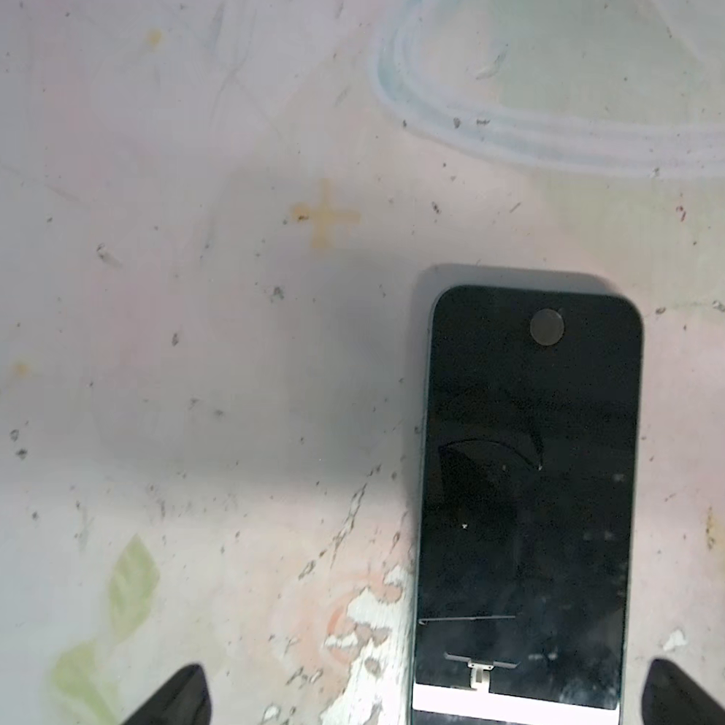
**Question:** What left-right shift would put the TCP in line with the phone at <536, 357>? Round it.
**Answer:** 4 cm right

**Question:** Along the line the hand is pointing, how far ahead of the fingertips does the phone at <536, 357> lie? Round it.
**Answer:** 9 cm

